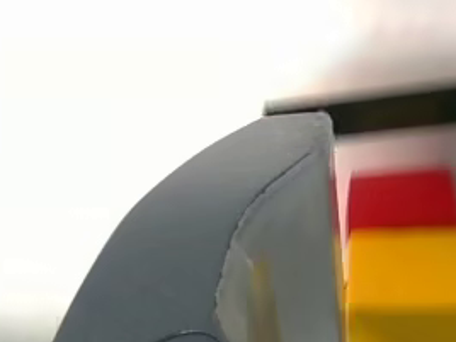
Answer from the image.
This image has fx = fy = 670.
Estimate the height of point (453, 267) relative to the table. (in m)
0.060 metres.
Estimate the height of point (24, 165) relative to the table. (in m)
0.000 metres.
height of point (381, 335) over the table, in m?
0.078 metres.
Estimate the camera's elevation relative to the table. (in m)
0.232 metres.
